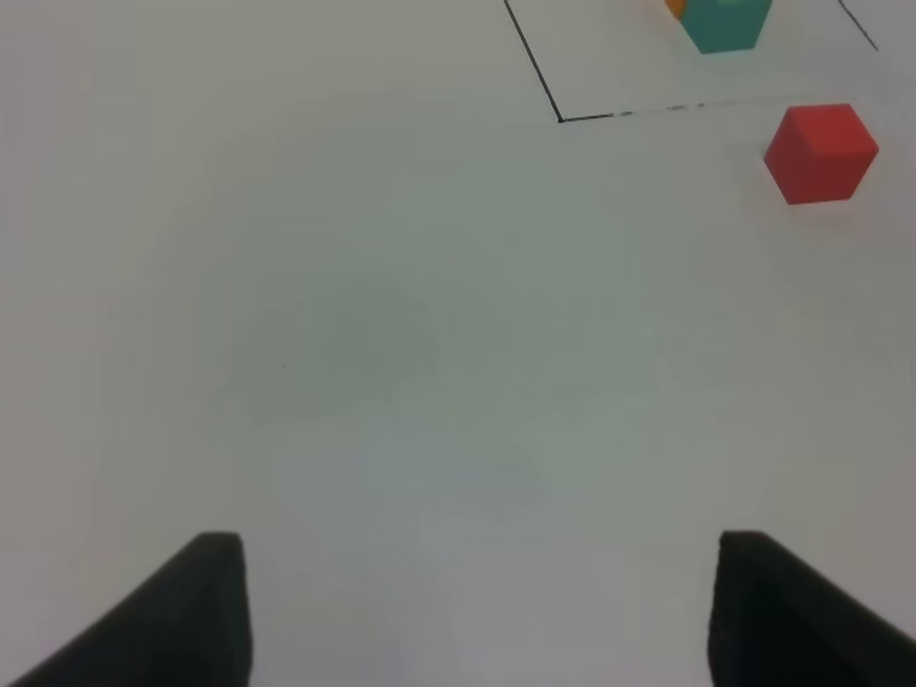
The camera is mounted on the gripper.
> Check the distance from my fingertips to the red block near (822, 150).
About 41.5 cm from the red block near (822, 150).
